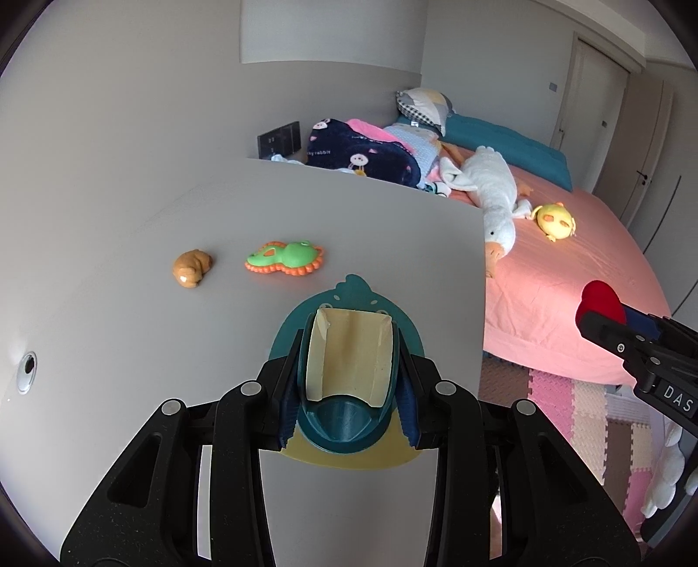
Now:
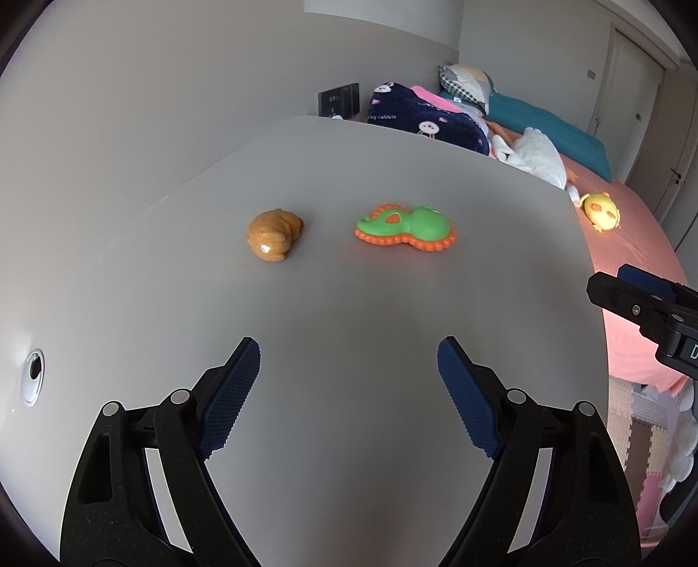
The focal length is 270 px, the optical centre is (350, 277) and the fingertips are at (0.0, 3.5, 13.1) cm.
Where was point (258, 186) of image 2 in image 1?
[190, 229]
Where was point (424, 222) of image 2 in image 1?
[291, 253]
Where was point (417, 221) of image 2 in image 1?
[286, 253]
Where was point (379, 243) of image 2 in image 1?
[260, 272]
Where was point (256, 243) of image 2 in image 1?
[177, 275]
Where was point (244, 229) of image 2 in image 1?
[171, 265]
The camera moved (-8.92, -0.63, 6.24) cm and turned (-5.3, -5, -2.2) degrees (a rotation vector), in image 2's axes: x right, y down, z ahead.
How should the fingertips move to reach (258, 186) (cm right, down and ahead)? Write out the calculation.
Same point in image 1: (190, 229)
Lens distortion: too large to triangulate
Depth ~ 27.2 cm
Right of the camera ~ -10.1 cm
Down from the camera ~ -10.0 cm
Offset = (right, down, depth) - fingertips = (-10.1, -10.0, 27.2) - (0.0, 3.5, 13.1) = (-10.1, -13.5, 14.1) cm
If I closed now, would that point be between the fingertips? no
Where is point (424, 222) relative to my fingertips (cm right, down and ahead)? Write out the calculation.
Same point in image 1: (291, 253)
Lens distortion: small
Without the rotation = (291, 253) rotated by (5.3, 5, 2.2) degrees = (316, 226)
Disparity in x = 316 - 424 = -108 px
Pixels from centre = 316 - 350 = -34 px
Depth = (focal length * move right - pixels from centre * move ahead) / disparity = (270 * (-8.92) - (-34) * 6.24) / (-108) = (-2408.4 - (-212.16)) / (-108) = -2196.24 / (-108) = 20.3 cm
Right of the camera ~ 5.8 cm
Down from the camera ~ -4.4 cm
Offset = (right, down, depth) - fingertips = (5.8, -4.4, 20.3) - (0.0, 3.5, 13.1) = (5.8, -7.9, 7.2) cm
If I closed now, would that point be between the fingertips? no
